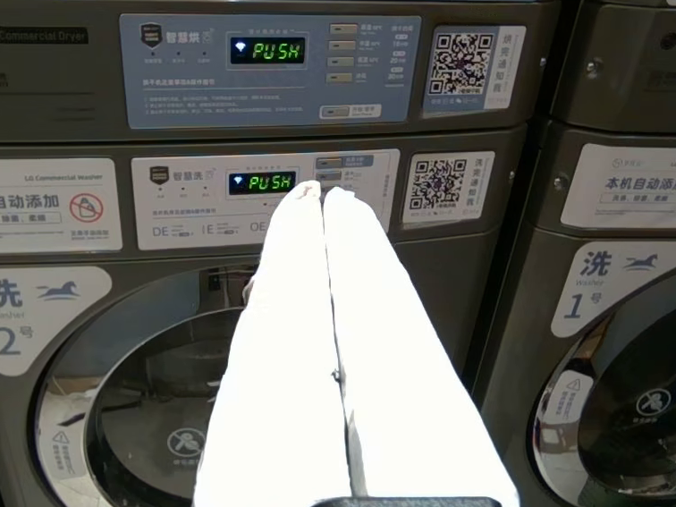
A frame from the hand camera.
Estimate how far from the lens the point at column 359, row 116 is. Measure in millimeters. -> Approx. 595 millimeters
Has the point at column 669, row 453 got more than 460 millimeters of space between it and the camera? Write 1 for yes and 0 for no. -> 1
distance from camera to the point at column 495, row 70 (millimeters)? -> Approx. 623 millimeters
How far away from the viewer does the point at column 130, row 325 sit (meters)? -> Approx. 0.658 meters
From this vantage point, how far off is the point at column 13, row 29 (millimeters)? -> Approx. 460 millimeters
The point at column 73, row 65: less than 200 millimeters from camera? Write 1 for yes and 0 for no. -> 0
